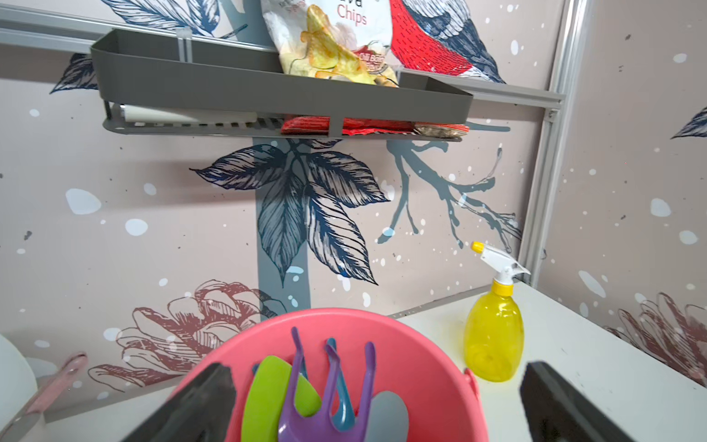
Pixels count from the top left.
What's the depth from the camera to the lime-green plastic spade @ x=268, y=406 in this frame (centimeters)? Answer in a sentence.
It's roughly 26.3 cm from the lens.
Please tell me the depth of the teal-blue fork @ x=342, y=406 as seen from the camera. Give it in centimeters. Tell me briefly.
Estimated at 26.6 cm.
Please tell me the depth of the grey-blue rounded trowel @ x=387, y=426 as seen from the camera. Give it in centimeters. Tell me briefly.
About 28.9 cm.
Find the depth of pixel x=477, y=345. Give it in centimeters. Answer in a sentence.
It's about 46.8 cm away.
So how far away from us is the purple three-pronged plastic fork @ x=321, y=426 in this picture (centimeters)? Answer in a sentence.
I'd say 25.0 cm.
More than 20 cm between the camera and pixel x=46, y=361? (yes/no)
yes
